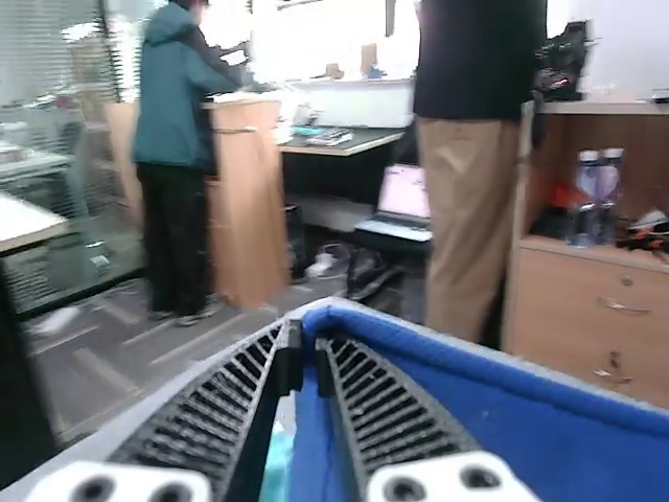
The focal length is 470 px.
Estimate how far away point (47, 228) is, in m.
1.226
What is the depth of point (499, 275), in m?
1.351
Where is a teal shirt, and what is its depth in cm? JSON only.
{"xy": [182, 72], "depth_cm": 180.4}
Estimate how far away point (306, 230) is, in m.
2.586
